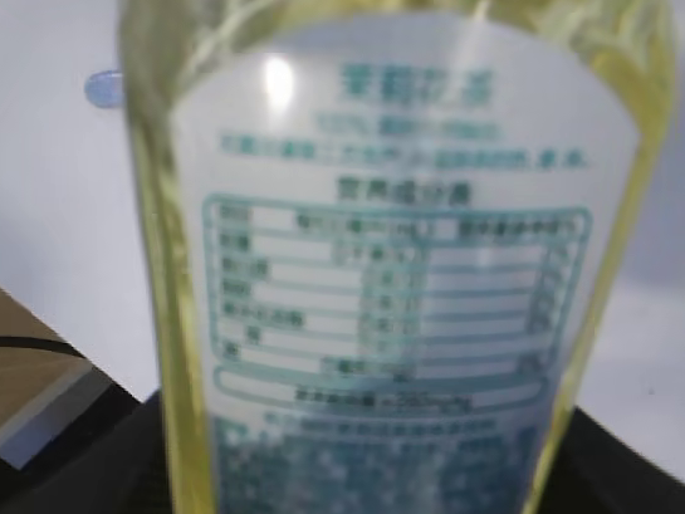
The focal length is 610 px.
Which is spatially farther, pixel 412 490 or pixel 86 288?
pixel 86 288

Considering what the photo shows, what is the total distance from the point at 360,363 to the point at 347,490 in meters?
0.019

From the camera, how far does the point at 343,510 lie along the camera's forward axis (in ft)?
0.244

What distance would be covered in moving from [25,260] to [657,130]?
0.270 metres

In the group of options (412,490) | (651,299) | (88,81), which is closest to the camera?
(412,490)

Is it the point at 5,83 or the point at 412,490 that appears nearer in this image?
the point at 412,490

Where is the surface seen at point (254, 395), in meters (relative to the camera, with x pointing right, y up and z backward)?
(-0.009, -0.015, -0.066)

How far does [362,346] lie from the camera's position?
2.44 inches

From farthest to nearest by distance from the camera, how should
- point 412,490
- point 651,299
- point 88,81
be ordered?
1. point 88,81
2. point 651,299
3. point 412,490

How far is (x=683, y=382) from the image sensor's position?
210mm

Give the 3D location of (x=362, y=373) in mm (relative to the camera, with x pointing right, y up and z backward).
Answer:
(2, -12, -64)

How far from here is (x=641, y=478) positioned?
0.079 meters

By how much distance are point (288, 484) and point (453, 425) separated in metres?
0.021

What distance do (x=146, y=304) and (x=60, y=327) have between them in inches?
1.85

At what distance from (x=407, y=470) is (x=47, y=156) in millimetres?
262

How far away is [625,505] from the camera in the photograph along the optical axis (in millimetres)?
72

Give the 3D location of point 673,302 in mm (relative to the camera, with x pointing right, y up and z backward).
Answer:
(112, -15, -208)

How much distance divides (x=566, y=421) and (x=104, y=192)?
233mm

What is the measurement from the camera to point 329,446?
2.72 inches

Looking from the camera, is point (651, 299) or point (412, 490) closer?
point (412, 490)

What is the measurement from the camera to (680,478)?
0.214 m

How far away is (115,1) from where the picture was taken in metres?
0.262

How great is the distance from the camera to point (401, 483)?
73 millimetres
